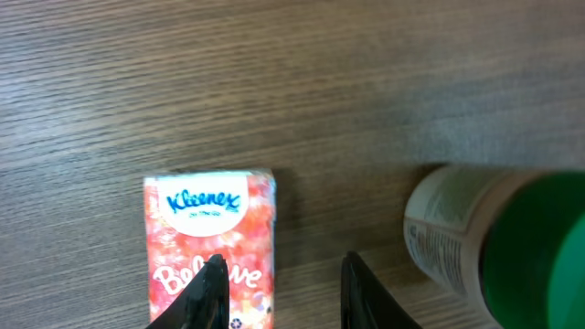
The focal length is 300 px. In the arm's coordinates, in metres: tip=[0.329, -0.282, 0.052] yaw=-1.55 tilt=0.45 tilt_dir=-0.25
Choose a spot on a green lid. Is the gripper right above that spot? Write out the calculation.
Green lid: pixel (533, 265)
Spot straight below the gripper: (279, 238)
Offset right in the image ≈ 0.071 m
Offset up in the image ≈ 0.005 m (measured in the arm's xy plane; from this camera angle, the point appears below the landing spot)
Image right, in the arm's axes = (cos(yaw), sin(yaw)) = (cos(-1.55), sin(-1.55)) = (0.021, -1.000)
Image up, in the arm's axes = (-sin(yaw), cos(yaw)) = (1.000, 0.021)
Move = offset right × image right + offset up × image up = 0.071 × (0.021, -1.000) + 0.005 × (1.000, 0.021) = (0.006, -0.071) m
Goal = tip + move = (0.329, -0.282) + (0.006, -0.071) = (0.335, -0.353) m
Length of the move = √(0.006² + (-0.071)²) = 0.071 m
Lined up (within 0.02 m)? 0.071 ≥ 0.02, so no
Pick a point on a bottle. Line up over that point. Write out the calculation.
Bottle: pixel (494, 218)
Spot straight below the gripper: (279, 238)
Offset right in the image ≈ 0.073 m
Offset up in the image ≈ 0.015 m
Image right, in the arm's axes = (cos(yaw), sin(yaw)) = (cos(-1.55), sin(-1.55)) = (0.021, -1.000)
Image up, in the arm's axes = (-sin(yaw), cos(yaw)) = (1.000, 0.021)
Move = offset right × image right + offset up × image up = 0.073 × (0.021, -1.000) + 0.015 × (1.000, 0.021) = (0.017, -0.073) m
Goal = tip + move = (0.329, -0.282) + (0.017, -0.073) = (0.346, -0.355) m
Length of the move = √(0.017² + (-0.073)²) = 0.075 m
Lined up to begin with (within 0.02 m)? 0.075 ≥ 0.02, so no
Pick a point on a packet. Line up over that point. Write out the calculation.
Packet: pixel (210, 209)
Spot straight below the gripper: (279, 238)
Offset right in the image ≈ -0.030 m
Offset up in the image ≈ 0.015 m
Image right, in the arm's axes = (cos(yaw), sin(yaw)) = (cos(-1.55), sin(-1.55)) = (0.021, -1.000)
Image up, in the arm's axes = (-sin(yaw), cos(yaw)) = (1.000, 0.021)
Move = offset right × image right + offset up × image up = -0.030 × (0.021, -1.000) + 0.015 × (1.000, 0.021) = (0.014, 0.030) m
Goal = tip + move = (0.329, -0.282) + (0.014, 0.030) = (0.343, -0.252) m
Length of the move = √(0.014² + 0.030²) = 0.033 m
Lined up to begin with (within 0.02 m)? 0.033 ≥ 0.02, so no
